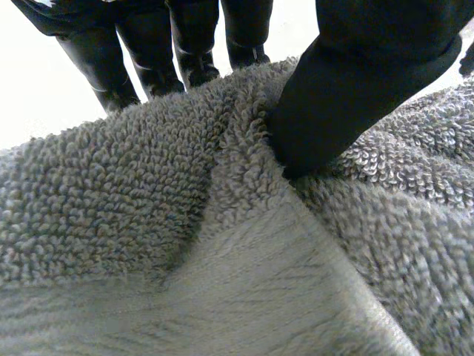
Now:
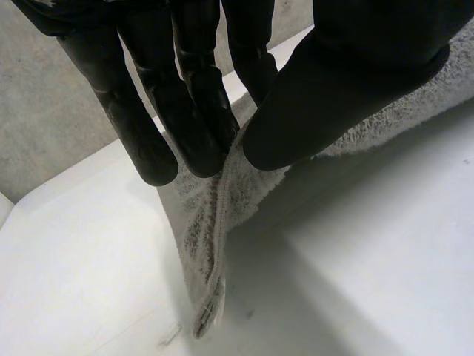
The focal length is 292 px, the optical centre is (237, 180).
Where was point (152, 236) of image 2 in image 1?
out of view
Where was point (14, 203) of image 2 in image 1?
out of view
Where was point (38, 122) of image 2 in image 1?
out of view
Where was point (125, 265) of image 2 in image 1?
out of view
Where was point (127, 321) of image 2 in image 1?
out of view
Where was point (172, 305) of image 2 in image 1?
out of view
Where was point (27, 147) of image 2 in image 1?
out of view
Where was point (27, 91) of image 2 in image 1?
out of view
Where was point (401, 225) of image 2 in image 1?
out of view
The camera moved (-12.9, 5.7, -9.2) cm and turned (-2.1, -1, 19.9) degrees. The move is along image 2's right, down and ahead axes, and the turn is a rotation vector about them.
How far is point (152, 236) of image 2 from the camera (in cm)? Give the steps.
Match in image 1: out of view, so can't triangulate
Depth: about 28.5 cm
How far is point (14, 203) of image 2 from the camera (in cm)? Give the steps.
Match in image 1: out of view, so can't triangulate
Depth: about 62.7 cm
